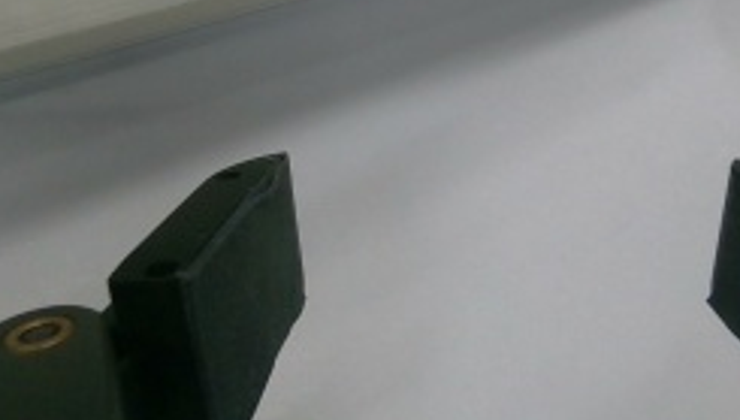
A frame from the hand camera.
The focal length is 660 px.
Operator: Which of the spot at column 720, row 43 or the spot at column 309, row 34 is the shorter distance from the camera? Use a full sentence.
Robot: Of the spot at column 720, row 43 and the spot at column 309, row 34, the camera is closer to the spot at column 309, row 34.
Operator: Depth to the spot at column 608, row 86, please. Use a full sentence.
Robot: From the viewpoint of this photo, the spot at column 608, row 86 is 0.25 m away.
Operator: Tell me the distance from the viewpoint to the spot at column 188, row 188. Use a full sentence.
Robot: The camera sees the spot at column 188, row 188 at a depth of 0.19 m.
Operator: What's the camera depth reading for the spot at column 481, row 285? Use a full sentence.
Robot: The spot at column 481, row 285 has a depth from the camera of 0.20 m.
Operator: Report the depth difference of the spot at column 424, row 22 with respect to the spot at column 276, row 149. Use a full sentence.
Robot: From the camera, the spot at column 424, row 22 is more distant than the spot at column 276, row 149 by 0.04 m.
